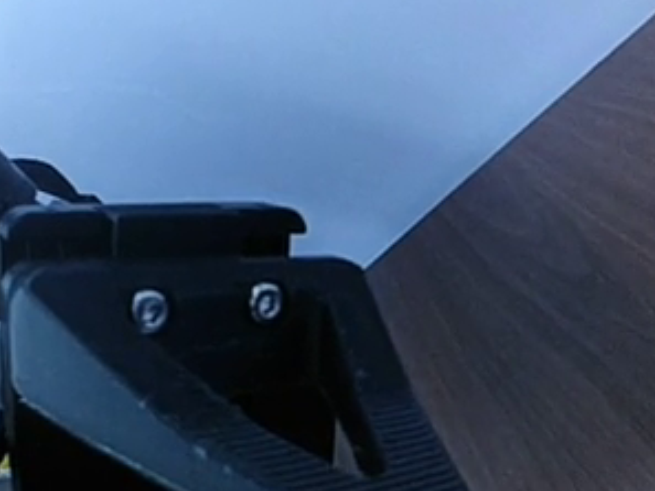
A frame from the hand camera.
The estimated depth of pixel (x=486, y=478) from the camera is 40.7 cm.
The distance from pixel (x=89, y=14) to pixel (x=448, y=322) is 43.0 cm.
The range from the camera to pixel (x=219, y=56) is 69.0 cm.
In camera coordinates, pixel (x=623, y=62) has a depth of 65.6 cm.
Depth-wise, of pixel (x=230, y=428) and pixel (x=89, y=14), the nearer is pixel (x=230, y=428).
